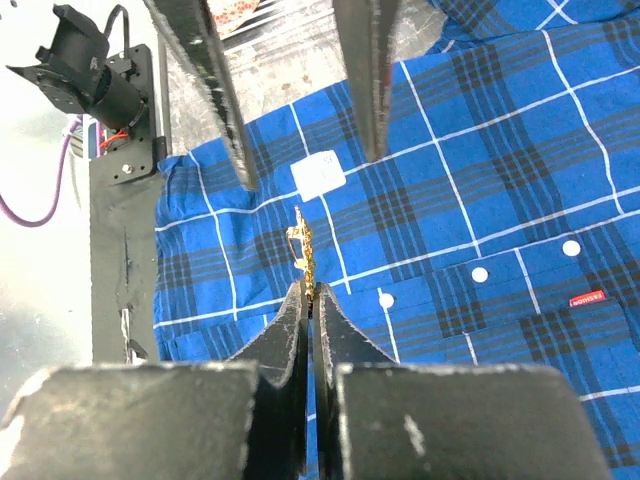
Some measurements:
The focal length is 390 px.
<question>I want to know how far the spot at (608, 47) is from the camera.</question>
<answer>0.343 m</answer>
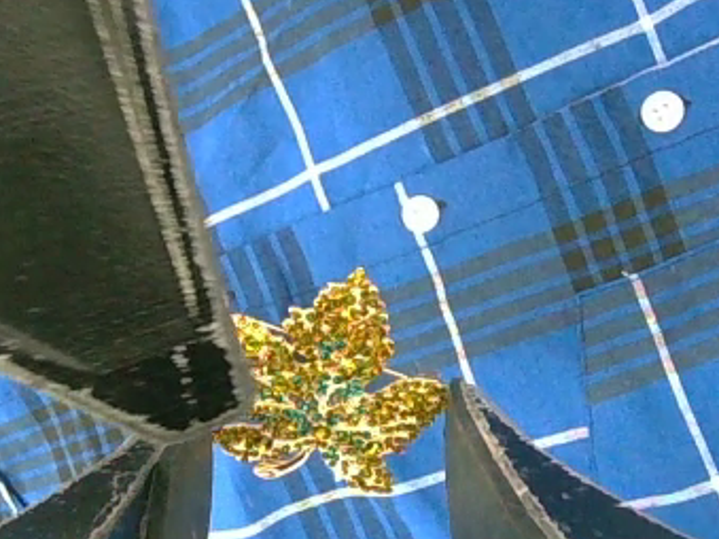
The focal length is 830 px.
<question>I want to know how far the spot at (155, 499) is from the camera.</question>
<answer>0.096 m</answer>
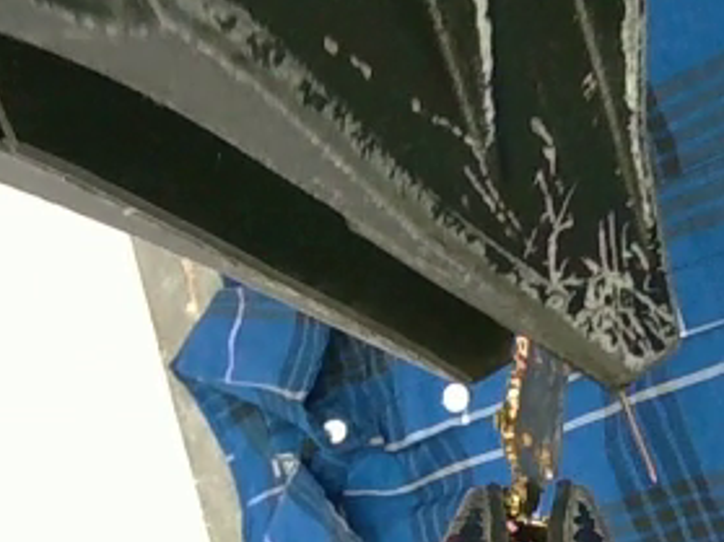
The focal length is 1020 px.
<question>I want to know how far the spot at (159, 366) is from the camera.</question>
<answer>0.652 m</answer>
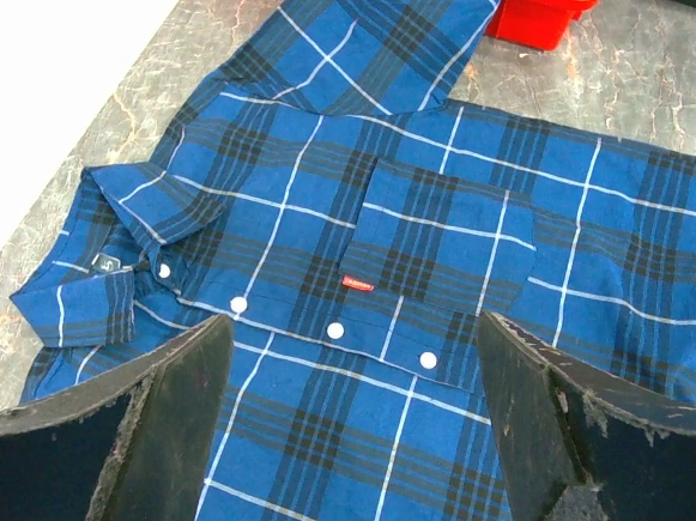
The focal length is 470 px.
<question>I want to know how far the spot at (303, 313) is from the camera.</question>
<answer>0.383 m</answer>
